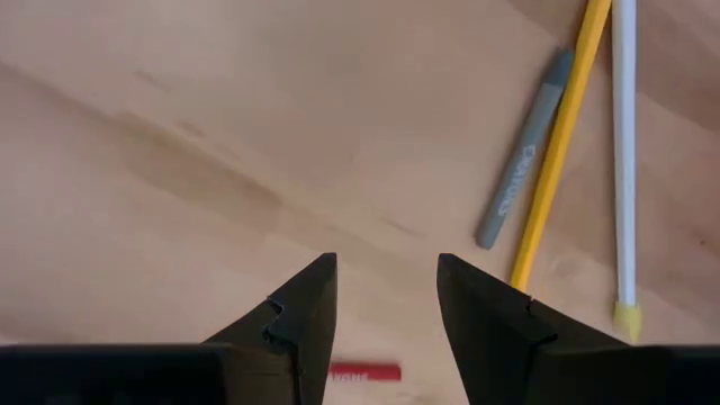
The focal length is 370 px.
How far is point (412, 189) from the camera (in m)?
0.160
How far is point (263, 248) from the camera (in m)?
0.170
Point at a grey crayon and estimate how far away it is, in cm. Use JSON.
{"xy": [538, 122], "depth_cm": 14.8}
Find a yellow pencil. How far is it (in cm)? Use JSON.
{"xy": [591, 23], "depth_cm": 13.3}
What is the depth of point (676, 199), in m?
0.166
